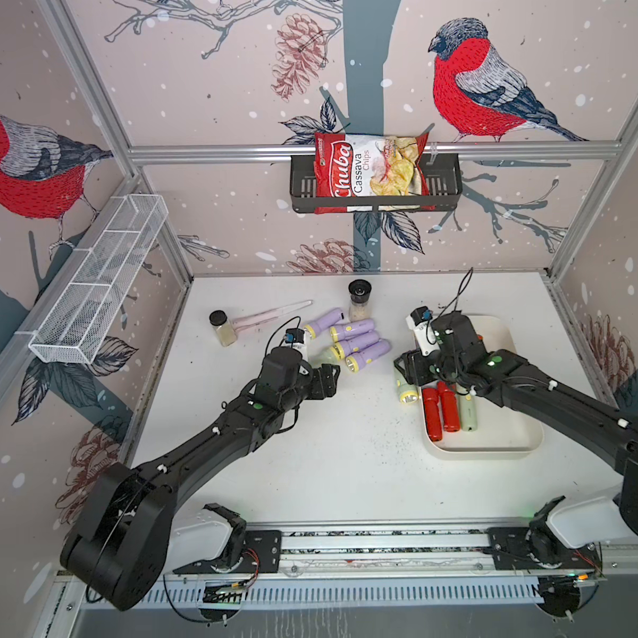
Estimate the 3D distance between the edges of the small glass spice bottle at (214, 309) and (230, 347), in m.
0.119
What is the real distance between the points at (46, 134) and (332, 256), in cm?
73.9
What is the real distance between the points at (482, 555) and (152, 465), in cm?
63.2
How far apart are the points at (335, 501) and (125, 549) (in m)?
0.479
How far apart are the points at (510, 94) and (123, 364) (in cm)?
112.1
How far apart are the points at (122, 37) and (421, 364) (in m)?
0.893
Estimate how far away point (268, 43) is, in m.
0.806
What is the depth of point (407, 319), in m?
0.782
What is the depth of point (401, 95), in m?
0.889
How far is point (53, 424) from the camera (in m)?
0.735
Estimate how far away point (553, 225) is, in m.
1.139
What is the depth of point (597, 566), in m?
0.721
